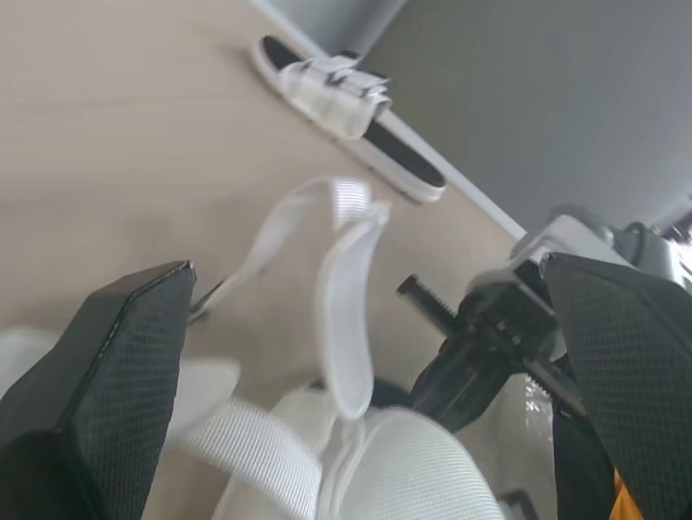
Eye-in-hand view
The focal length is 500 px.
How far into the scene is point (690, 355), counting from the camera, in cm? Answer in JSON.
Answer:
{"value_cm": 6.4}
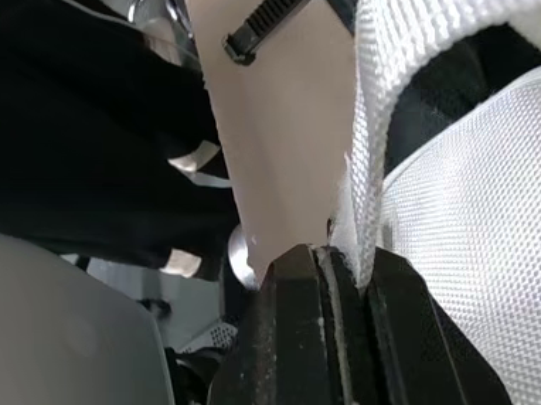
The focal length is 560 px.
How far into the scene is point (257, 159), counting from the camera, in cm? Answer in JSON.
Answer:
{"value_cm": 24.4}
